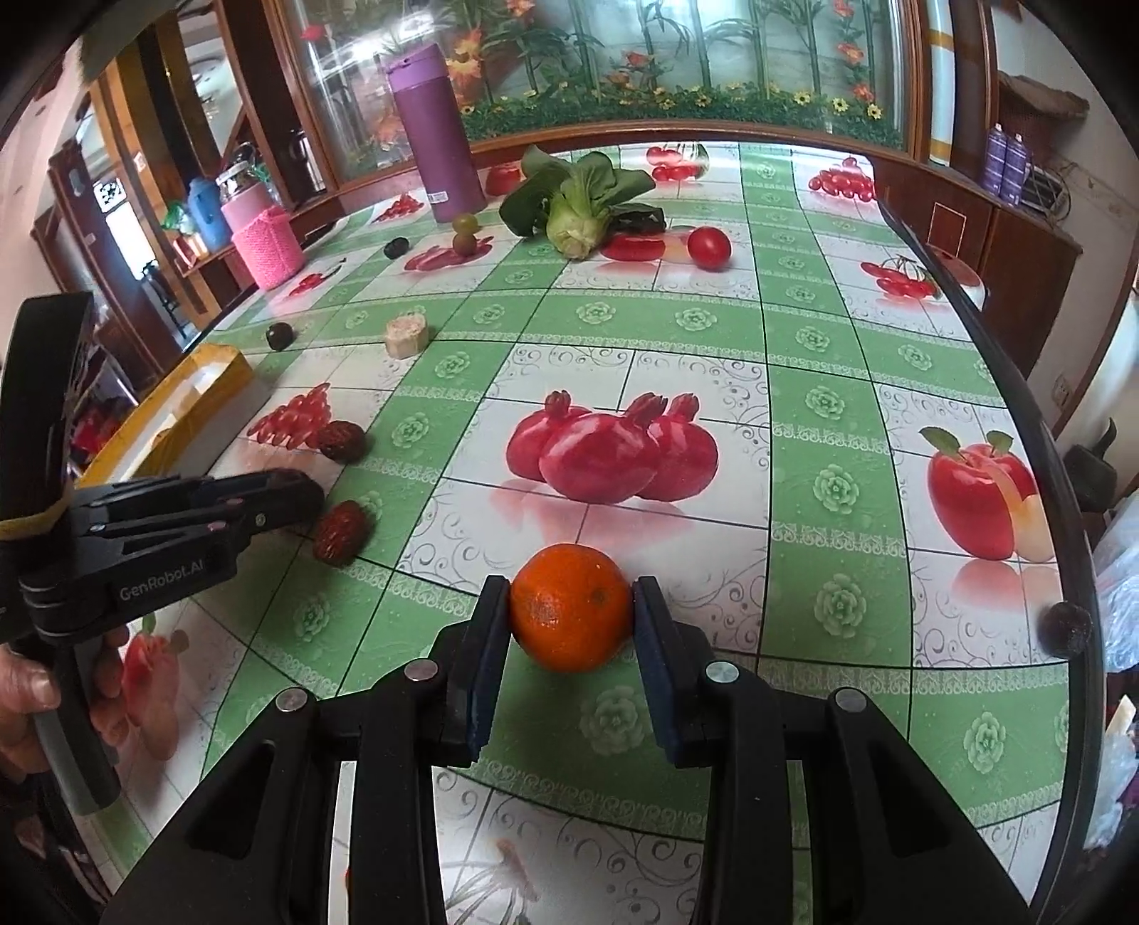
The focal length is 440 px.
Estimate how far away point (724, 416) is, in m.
0.180
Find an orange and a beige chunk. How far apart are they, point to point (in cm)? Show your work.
Orange: pixel (571, 598), depth ≈ 10.5 cm
Beige chunk: pixel (405, 335), depth ≈ 24.1 cm
Gap in the image plane ≈ 15.0 cm
Depth gap = 24.1 - 10.5 = 13.6 cm
Distance = √(gap in the image plane² + depth gap²) = √(15.0² + 13.6²) = 20.2 cm
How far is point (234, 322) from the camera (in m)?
0.417
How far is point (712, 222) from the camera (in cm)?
31.5
